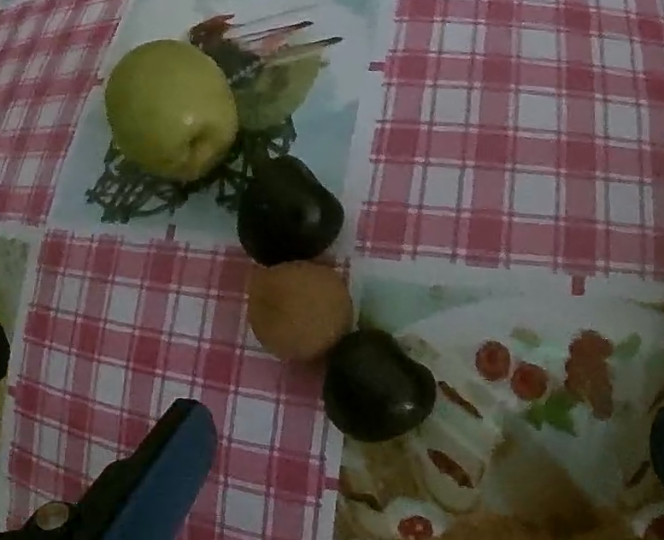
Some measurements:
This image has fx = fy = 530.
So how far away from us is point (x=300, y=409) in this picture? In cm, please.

13.7 cm

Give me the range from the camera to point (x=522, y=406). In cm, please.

12.2 cm

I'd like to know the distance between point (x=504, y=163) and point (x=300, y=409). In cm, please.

8.8 cm

